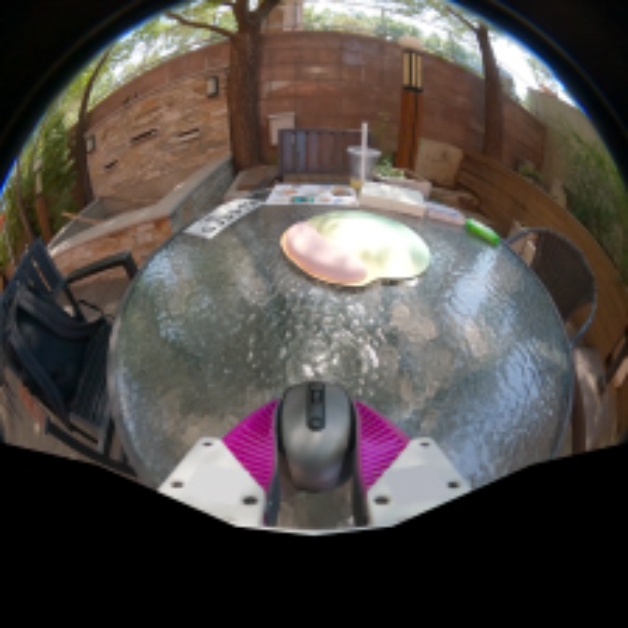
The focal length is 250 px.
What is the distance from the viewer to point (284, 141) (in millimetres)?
997

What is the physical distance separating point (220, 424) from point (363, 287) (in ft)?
0.761

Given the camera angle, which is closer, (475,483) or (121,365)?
(475,483)

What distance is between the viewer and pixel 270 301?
292 mm

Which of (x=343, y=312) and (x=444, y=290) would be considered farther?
(x=444, y=290)

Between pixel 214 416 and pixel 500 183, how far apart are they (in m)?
3.432

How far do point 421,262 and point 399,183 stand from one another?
148.4cm

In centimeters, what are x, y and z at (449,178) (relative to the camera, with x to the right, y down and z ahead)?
(203.5, -202.9, 284.1)

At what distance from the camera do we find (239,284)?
0.314 meters

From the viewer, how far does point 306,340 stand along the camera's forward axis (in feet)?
0.829

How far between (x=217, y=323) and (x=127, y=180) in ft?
12.848

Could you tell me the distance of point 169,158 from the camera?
2338 millimetres

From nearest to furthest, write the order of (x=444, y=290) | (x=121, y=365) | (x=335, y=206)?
(x=121, y=365)
(x=444, y=290)
(x=335, y=206)

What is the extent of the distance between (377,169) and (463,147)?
234.9 centimetres

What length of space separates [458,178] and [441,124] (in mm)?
896

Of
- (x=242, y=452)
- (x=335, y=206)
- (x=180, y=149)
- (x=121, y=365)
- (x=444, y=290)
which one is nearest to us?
(x=242, y=452)

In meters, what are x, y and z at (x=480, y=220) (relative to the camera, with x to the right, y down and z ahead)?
(2.092, -1.170, 2.385)

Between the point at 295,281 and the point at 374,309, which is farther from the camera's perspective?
the point at 295,281

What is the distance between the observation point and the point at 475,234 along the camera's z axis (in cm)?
45.6

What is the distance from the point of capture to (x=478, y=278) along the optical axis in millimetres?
337

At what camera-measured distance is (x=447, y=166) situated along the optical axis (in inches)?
106.92

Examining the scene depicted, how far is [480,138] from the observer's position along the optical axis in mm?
2352

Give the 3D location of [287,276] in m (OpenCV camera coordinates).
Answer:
(-0.036, -0.050, 0.326)
